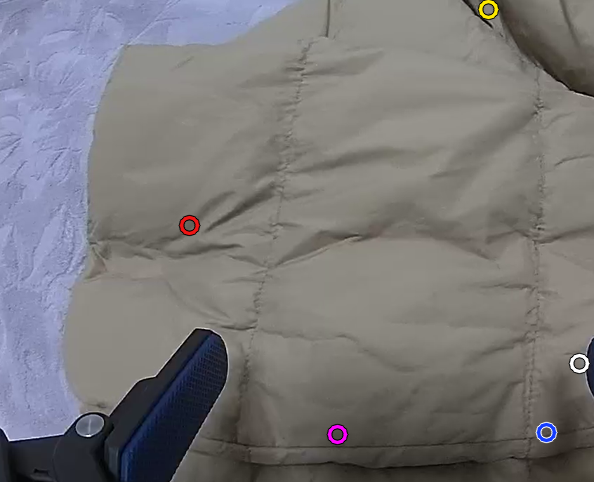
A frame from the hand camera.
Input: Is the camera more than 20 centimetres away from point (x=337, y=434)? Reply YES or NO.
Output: NO
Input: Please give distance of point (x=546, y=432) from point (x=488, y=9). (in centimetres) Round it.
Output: 19 centimetres
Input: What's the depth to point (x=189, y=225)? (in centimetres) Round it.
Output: 17 centimetres
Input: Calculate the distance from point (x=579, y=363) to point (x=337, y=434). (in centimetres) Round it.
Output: 9 centimetres
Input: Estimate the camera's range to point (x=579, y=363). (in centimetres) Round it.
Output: 13 centimetres
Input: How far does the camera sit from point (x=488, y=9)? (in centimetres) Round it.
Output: 18 centimetres
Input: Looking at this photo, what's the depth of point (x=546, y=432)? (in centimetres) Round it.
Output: 12 centimetres
